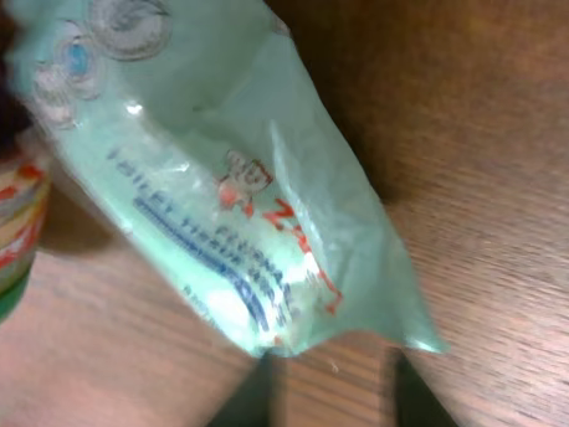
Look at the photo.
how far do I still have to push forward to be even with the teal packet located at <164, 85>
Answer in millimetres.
~17 millimetres

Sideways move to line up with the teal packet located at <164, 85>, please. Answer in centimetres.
3.5 centimetres to the left

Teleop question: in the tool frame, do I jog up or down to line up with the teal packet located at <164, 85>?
up

